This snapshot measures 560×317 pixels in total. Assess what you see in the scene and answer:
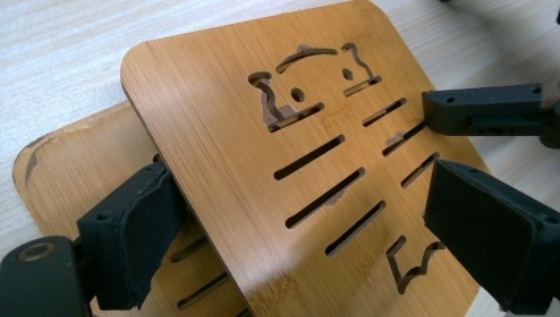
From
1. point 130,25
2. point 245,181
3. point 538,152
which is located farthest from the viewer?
point 538,152

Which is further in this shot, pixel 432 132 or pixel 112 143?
pixel 432 132

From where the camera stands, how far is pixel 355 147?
0.118 meters

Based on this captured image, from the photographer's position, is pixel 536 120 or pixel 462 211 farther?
pixel 536 120

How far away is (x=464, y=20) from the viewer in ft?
0.592

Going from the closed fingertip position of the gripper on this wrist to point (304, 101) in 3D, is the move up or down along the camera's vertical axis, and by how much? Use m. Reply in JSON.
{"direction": "up", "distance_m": 0.030}

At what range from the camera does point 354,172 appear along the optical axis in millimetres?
116

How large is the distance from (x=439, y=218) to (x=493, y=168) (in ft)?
0.342

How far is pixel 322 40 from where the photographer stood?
0.424 feet

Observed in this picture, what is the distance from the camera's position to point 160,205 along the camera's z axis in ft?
0.245

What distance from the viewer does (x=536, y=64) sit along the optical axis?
7.44 inches

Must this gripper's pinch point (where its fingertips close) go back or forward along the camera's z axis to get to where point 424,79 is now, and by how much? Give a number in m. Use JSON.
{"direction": "forward", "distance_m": 0.035}

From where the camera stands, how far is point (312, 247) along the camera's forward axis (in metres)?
0.097

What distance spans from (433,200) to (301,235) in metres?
0.044

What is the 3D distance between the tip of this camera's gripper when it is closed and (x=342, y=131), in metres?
0.025

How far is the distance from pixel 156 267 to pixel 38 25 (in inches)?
4.44

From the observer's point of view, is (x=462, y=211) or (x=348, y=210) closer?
(x=462, y=211)

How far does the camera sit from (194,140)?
92mm

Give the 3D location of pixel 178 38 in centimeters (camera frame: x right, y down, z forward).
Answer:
(-3.5, -4.2, 10.0)

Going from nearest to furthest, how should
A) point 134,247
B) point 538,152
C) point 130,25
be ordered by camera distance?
point 134,247 < point 130,25 < point 538,152

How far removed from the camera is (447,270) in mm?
108

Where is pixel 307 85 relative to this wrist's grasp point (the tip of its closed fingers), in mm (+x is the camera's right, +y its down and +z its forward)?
(1, -38, 4)

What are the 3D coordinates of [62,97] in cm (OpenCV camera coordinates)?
(-8.5, -2.4, 11.1)

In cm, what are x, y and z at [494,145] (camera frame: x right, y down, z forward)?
(12.5, -0.7, 16.6)

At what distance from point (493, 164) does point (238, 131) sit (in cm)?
15.0

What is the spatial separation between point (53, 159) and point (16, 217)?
2.3cm

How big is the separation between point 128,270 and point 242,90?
0.223 feet
